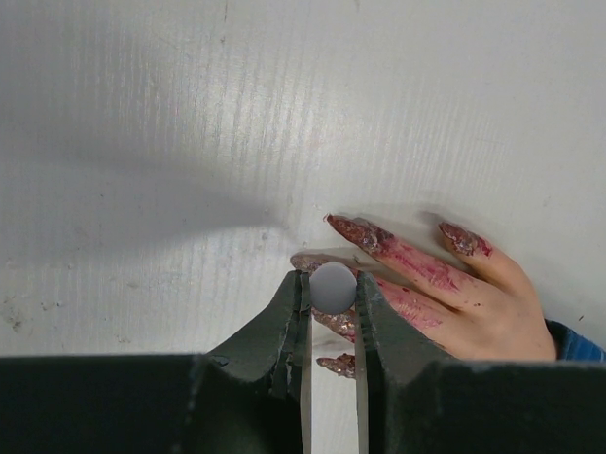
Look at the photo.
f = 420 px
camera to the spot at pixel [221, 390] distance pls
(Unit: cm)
about 4.2 cm
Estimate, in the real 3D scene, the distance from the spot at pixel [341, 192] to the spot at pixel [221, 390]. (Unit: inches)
about 5.9 in
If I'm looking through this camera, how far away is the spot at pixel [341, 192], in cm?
about 18.5 cm
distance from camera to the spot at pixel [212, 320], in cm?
about 18.4 cm
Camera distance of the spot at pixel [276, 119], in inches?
about 6.3 in
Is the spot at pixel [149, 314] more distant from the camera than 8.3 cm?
yes
